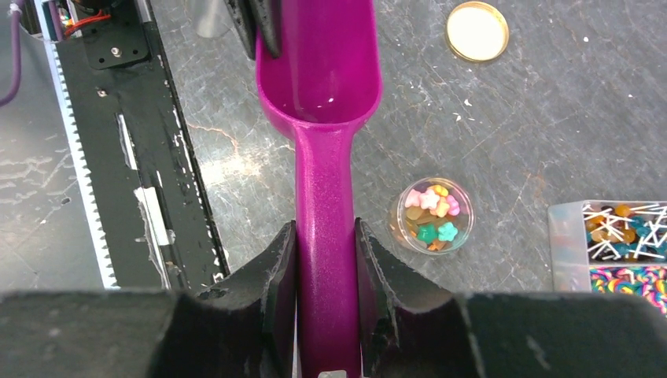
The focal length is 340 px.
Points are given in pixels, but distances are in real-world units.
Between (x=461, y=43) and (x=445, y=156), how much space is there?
0.513 ft

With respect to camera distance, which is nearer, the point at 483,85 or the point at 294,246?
the point at 294,246

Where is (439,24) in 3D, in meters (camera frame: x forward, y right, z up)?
(0.458, 0.146, 0.225)

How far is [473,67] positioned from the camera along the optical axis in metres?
0.453

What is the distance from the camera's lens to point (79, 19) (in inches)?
16.28

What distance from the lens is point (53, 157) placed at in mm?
393

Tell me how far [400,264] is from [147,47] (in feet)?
1.474

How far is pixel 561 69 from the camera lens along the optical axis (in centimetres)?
46.2

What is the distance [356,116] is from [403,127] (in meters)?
0.295

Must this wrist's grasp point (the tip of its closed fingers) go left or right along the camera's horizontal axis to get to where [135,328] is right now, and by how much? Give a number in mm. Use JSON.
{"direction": "left", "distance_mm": 17}

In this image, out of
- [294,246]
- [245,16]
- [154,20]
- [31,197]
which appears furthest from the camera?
[154,20]

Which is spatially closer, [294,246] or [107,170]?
[294,246]

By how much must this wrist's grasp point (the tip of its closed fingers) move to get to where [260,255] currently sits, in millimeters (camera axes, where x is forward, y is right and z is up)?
(-46, -20, -3)

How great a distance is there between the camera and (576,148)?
0.447 m

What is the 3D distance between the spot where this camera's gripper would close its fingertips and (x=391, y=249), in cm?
27.7

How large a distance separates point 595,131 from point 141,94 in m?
0.588

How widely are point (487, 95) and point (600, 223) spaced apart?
0.207m

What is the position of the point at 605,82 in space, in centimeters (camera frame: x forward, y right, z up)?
(46.4, 37.7, 14.9)

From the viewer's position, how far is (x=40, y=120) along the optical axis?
0.399m

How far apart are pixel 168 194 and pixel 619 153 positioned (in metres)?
0.581

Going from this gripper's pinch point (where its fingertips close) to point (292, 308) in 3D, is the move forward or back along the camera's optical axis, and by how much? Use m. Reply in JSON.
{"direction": "back", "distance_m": 0.045}

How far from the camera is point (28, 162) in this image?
0.390 metres

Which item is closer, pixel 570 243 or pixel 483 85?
pixel 570 243

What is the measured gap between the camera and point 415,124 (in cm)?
43.5

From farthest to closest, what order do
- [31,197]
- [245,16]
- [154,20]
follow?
[154,20]
[31,197]
[245,16]

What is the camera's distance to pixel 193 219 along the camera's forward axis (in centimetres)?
39.7

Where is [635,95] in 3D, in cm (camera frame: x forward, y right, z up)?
(46.5, 41.9, 13.0)
